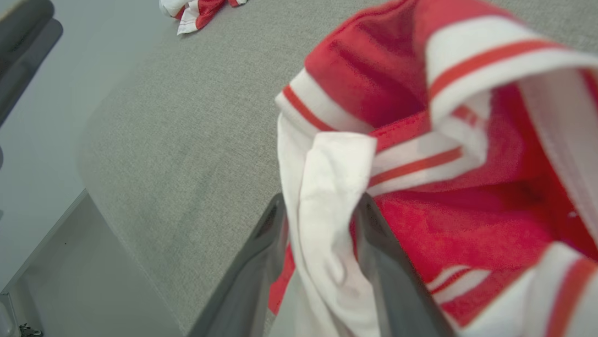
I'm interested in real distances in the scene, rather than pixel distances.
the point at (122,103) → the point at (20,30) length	27 cm
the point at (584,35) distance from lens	14 cm
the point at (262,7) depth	31 cm
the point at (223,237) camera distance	19 cm
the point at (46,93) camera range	60 cm
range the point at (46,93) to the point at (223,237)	69 cm
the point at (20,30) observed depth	12 cm
